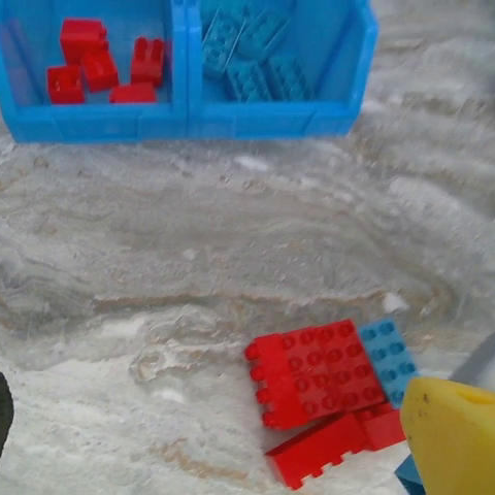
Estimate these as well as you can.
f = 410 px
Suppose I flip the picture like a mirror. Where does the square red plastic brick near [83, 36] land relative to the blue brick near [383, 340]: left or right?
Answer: right
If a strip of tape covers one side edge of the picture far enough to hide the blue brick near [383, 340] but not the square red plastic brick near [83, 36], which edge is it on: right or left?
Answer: right
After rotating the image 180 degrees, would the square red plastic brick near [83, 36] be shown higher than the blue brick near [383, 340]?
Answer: no
